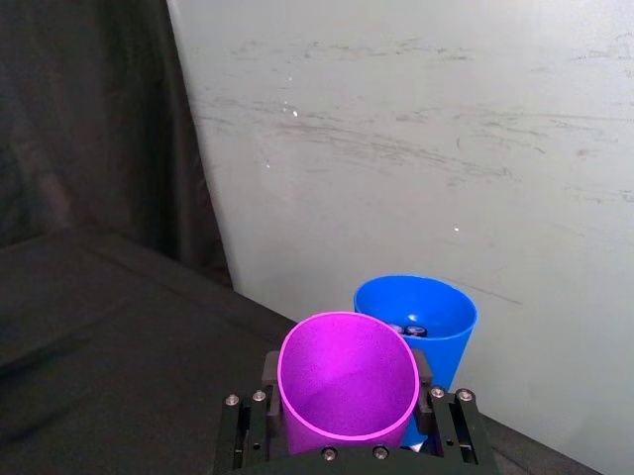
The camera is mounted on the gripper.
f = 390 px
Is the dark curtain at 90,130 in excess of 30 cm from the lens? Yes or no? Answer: Yes.
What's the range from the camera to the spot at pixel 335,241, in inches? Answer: 29.9 in.
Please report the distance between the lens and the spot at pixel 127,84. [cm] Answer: 74.2 cm.
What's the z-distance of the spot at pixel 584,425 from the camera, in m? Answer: 0.571 m.
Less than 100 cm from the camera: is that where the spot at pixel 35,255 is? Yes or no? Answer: Yes.
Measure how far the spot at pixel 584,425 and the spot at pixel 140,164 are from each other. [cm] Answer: 89.9 cm.
